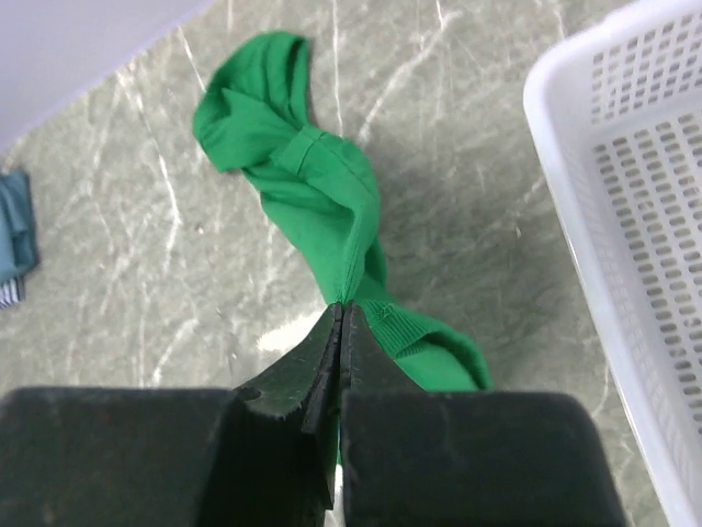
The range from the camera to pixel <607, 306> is 255 mm.
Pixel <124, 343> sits 558 mm from the camera.
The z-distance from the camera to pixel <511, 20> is 403 mm.
